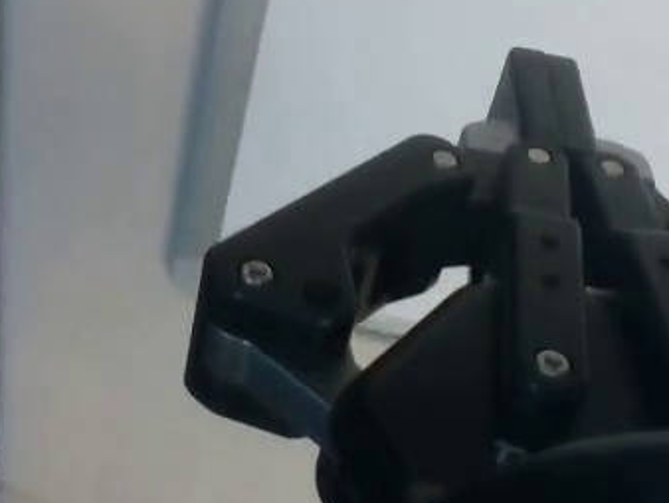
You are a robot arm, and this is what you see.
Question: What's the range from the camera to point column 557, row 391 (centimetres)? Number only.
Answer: 13.8

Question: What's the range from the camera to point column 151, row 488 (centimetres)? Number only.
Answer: 65.3

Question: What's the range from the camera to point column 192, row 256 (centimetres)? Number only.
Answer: 54.2

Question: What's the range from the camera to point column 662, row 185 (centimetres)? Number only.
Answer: 48.6

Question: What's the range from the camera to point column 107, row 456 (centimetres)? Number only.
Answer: 63.9

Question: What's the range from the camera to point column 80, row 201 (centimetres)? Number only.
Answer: 53.2

